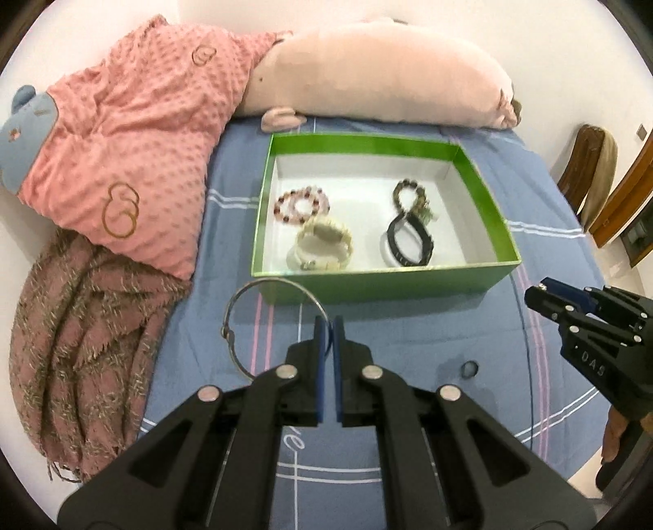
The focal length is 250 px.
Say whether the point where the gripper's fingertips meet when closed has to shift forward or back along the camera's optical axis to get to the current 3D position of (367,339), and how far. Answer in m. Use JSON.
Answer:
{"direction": "forward", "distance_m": 0.116}

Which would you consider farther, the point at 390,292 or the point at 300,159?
the point at 300,159

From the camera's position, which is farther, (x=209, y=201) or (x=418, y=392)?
(x=209, y=201)

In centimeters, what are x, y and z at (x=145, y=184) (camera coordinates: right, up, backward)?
(-19.6, 8.1, -21.2)

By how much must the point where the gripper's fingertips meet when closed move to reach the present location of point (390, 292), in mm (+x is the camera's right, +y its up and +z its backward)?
(65, 1, -117)

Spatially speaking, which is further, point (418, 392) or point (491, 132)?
point (491, 132)

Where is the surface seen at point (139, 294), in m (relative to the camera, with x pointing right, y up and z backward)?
(-0.209, -0.038, -0.222)

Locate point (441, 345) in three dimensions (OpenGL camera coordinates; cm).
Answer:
(12.5, -9.4, -24.2)

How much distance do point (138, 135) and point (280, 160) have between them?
0.686ft

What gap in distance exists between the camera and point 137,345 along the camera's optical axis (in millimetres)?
206

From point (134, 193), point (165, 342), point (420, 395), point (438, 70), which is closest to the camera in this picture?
point (420, 395)

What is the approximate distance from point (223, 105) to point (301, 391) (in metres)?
0.44

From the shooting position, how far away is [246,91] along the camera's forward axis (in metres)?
0.39

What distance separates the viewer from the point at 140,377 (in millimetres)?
190

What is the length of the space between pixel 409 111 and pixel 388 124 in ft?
0.18

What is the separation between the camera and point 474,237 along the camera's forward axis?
0.972ft

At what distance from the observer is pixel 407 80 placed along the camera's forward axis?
359 mm

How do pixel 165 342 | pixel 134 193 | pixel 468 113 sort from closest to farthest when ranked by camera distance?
pixel 134 193 < pixel 165 342 < pixel 468 113

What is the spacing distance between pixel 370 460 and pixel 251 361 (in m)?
0.16

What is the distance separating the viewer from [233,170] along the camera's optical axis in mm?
363

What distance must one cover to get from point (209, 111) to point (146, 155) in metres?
0.15

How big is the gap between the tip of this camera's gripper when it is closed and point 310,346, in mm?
33

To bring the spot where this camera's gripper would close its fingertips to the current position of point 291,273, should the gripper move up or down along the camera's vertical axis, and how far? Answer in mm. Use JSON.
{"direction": "up", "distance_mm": 24}

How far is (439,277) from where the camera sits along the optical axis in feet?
0.73

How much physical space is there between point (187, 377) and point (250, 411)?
0.21 metres

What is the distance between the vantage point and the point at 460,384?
0.719 ft

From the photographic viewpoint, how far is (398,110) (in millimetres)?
408
